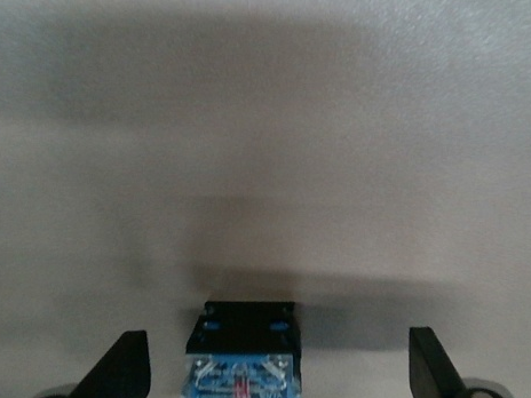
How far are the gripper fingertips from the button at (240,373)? 1.4 inches
